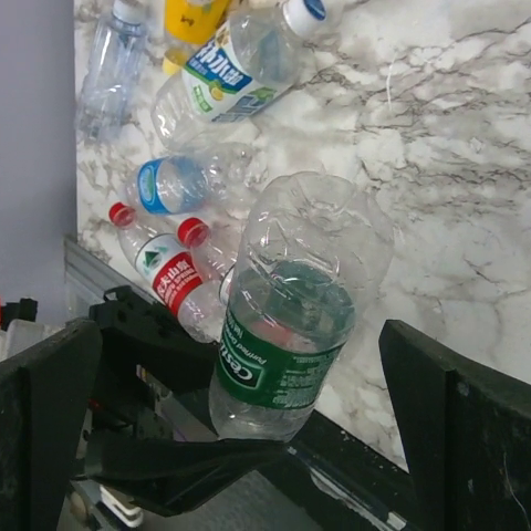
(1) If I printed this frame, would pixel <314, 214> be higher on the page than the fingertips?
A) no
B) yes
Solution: B) yes
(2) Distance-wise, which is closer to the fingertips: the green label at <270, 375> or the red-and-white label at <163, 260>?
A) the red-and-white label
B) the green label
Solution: B) the green label
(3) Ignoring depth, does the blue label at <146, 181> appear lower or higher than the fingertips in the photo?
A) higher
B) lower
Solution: A) higher
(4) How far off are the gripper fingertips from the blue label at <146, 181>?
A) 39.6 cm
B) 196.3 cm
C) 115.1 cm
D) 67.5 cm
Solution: A) 39.6 cm
